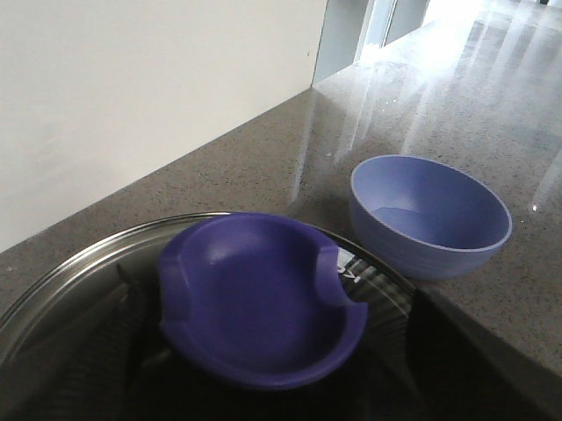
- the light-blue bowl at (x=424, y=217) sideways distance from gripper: 0.16 meters right
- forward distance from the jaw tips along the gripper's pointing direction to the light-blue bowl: 0.34 meters
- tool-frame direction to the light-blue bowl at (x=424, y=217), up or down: down
